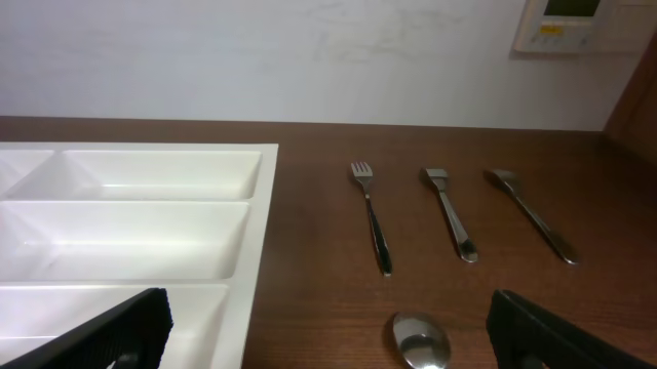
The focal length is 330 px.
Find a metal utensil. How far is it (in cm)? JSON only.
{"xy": [503, 178], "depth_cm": 45.6}
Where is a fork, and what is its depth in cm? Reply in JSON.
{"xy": [363, 174], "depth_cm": 45.4}
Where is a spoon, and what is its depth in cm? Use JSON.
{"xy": [421, 337], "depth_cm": 26.3}
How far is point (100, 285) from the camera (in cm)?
24.4
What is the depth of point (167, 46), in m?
0.54
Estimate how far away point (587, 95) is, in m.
0.60
